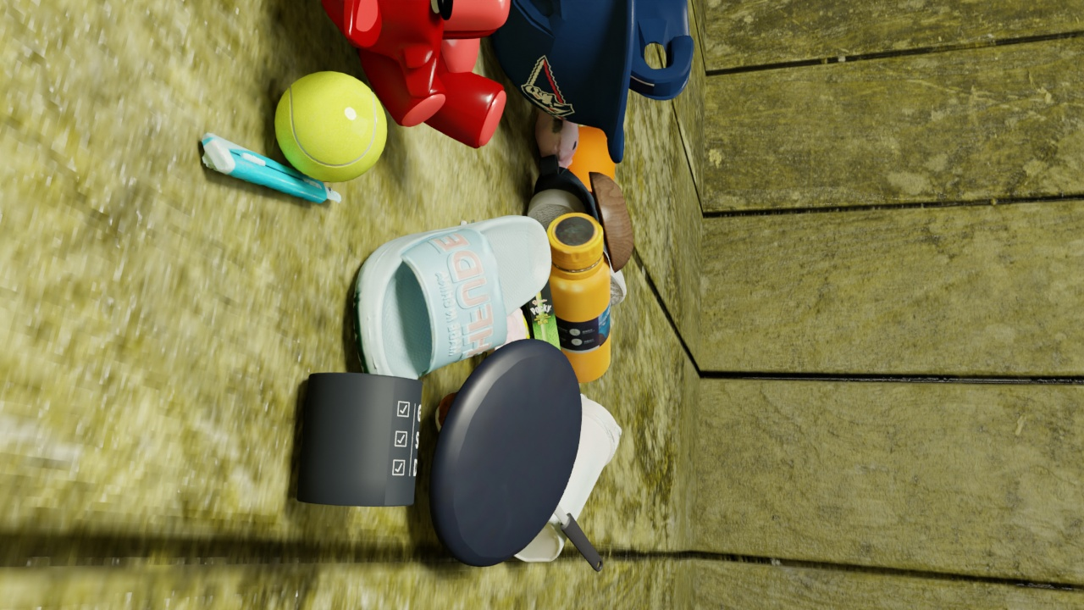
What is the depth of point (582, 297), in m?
0.87
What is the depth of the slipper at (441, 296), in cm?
61.4
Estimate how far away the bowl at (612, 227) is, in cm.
86.9
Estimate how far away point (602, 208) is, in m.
0.93
